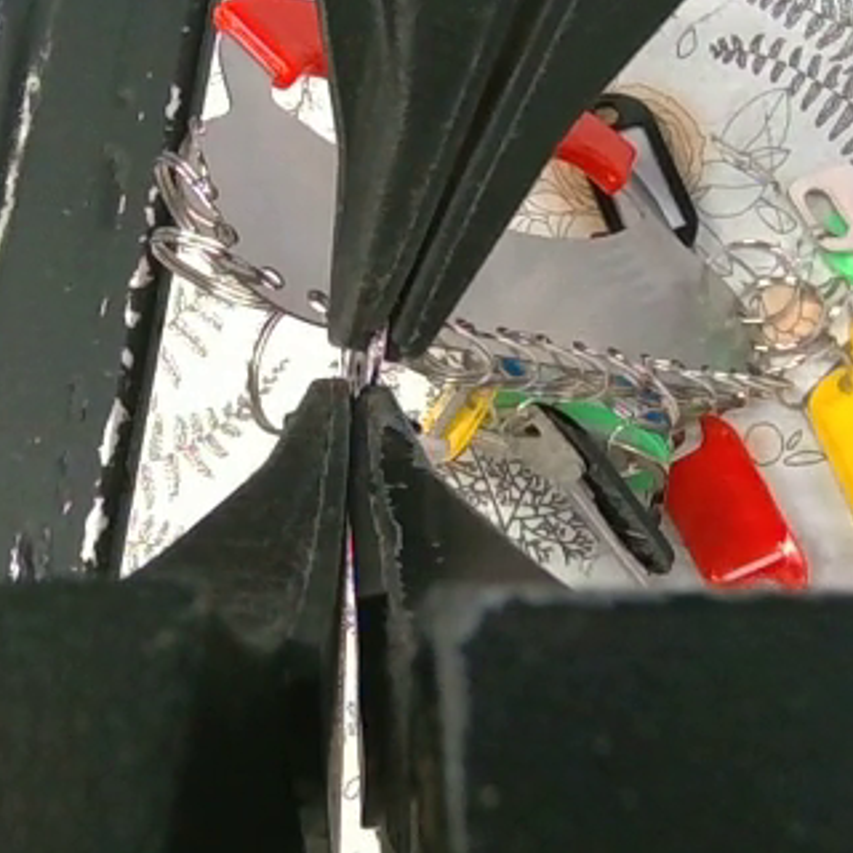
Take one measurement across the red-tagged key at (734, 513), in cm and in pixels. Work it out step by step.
Real size ≈ 2.1 cm
Edge pixels: (683, 542), (769, 494)
Apparent size = √((769 − 683)² + (542 − 494)²) = 98 px
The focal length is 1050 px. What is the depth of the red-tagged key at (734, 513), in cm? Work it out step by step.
Depth = focal length × real size / apparent size = 1050 × 2.1 / 98 = 22.5 cm
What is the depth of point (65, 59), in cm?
29.5
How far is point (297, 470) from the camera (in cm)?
10.8
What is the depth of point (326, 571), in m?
0.082
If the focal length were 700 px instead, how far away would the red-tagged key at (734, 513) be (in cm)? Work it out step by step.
Depth = focal length × real size / apparent size = 700 × 2.1 / 98 = 15.0 cm
